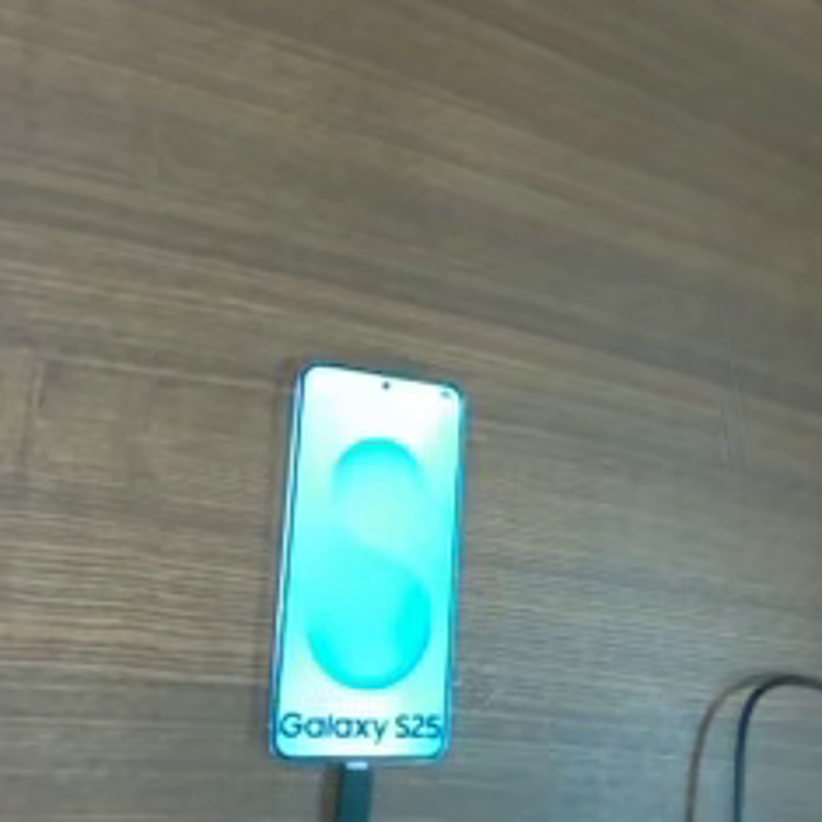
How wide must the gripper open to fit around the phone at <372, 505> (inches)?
2.8 inches
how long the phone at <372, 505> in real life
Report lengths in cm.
14.6 centimeters
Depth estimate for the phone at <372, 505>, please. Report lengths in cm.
43.3 centimeters
